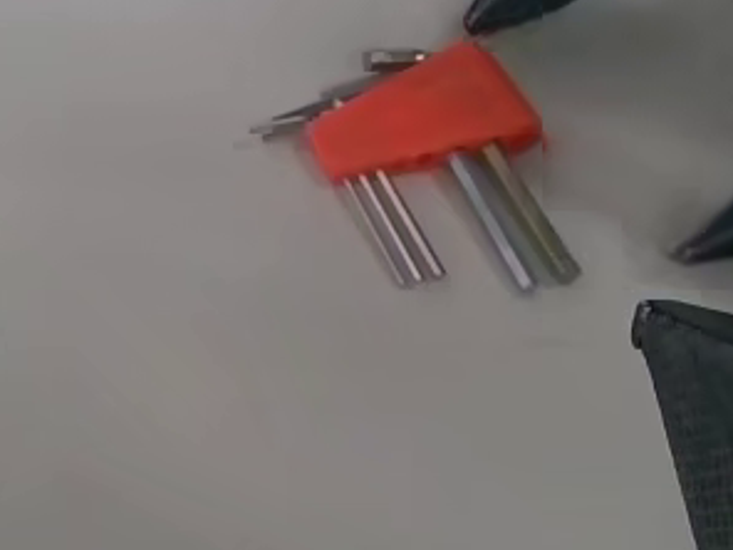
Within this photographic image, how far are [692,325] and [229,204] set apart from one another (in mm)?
130

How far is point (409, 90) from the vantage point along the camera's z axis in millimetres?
226

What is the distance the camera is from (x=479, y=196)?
0.219 metres

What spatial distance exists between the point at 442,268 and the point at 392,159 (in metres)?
0.028

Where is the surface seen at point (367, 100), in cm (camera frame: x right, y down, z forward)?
(0.0, -3.9, 22.4)

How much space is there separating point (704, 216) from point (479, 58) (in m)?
0.060

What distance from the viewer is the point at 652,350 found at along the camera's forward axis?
10.4 centimetres

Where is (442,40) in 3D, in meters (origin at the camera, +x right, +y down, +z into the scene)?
(0.018, -0.058, 0.247)

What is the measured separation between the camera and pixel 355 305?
7.87 inches

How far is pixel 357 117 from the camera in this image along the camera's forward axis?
0.728ft

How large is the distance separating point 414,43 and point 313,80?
2.9 centimetres

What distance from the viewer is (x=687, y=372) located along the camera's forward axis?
0.097 m

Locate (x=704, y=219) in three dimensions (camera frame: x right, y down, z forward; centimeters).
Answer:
(7.1, -1.2, 22.2)

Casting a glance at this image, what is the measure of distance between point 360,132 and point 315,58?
0.030 meters

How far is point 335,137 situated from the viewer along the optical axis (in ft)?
0.719

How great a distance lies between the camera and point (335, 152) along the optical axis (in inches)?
8.58

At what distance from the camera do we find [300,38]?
24.2cm
